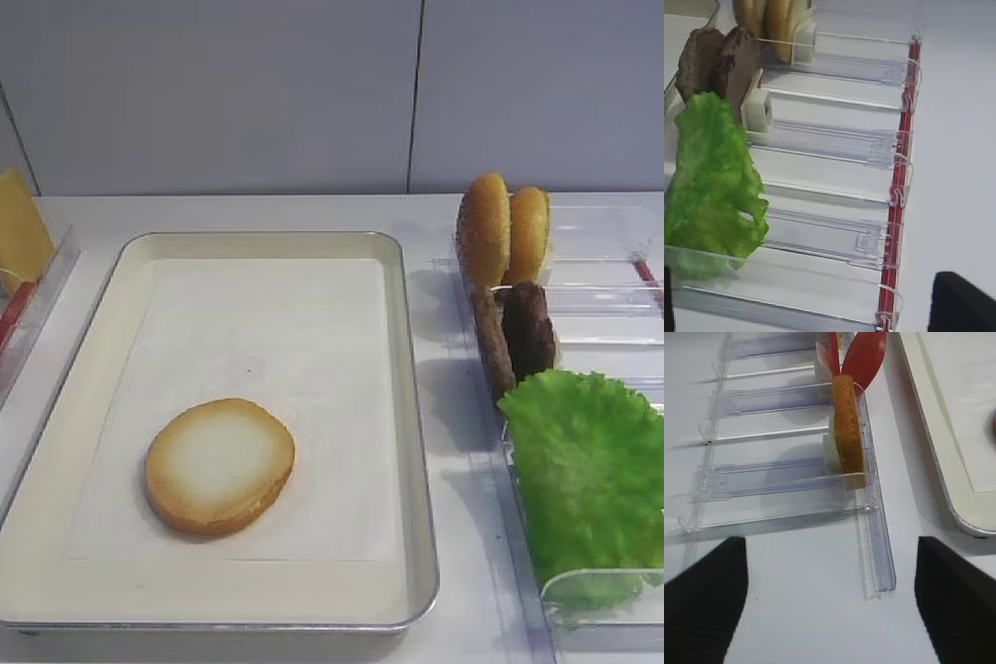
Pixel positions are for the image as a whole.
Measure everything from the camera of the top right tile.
Depth-wise, along the approach, the lettuce at x=714, y=182 lies in front of the fingers by 159 mm.
The lateral move that lines the hand up with the lettuce at x=714, y=182 is 57 mm left.
